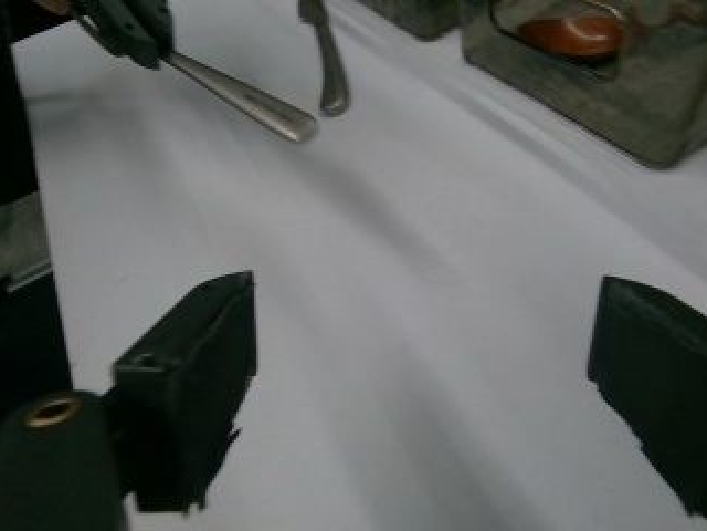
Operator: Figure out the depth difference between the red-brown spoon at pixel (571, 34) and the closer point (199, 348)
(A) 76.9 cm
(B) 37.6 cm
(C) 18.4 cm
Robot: C
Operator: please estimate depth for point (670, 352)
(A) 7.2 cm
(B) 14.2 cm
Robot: A
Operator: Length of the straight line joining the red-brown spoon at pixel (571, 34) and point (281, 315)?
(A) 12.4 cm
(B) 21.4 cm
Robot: B
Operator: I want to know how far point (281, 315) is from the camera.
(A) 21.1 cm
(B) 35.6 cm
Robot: A
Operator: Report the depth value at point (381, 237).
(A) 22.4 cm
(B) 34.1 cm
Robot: A
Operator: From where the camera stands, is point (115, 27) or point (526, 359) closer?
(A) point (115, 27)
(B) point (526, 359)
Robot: B
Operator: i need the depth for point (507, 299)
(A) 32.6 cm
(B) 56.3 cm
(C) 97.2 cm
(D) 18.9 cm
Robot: D
